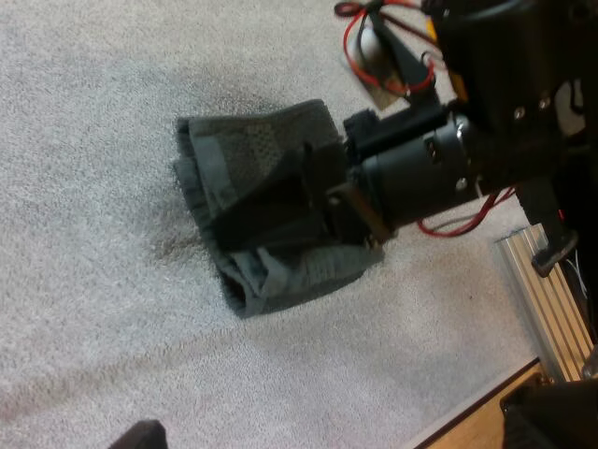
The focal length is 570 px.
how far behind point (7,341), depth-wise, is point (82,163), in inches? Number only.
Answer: 1.6
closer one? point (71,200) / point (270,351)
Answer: point (71,200)
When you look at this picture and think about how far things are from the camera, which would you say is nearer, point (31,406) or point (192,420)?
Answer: point (31,406)
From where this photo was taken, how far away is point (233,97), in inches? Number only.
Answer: 14.7
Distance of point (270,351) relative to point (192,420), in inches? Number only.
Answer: 2.5
